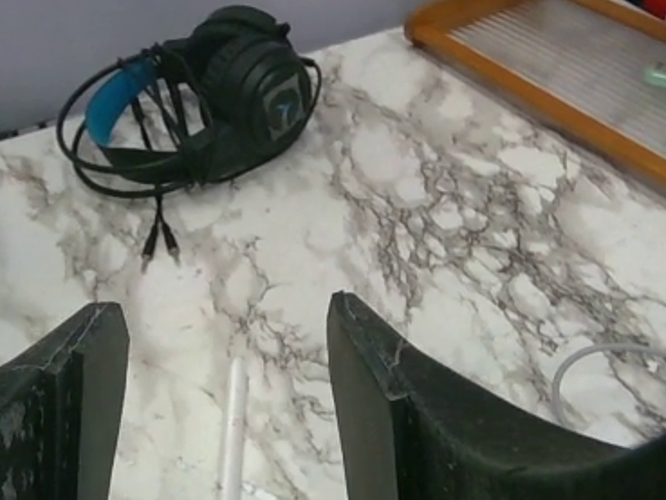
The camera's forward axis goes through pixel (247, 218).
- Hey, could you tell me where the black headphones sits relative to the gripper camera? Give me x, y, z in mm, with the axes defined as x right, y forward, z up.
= (6, 564, 101)
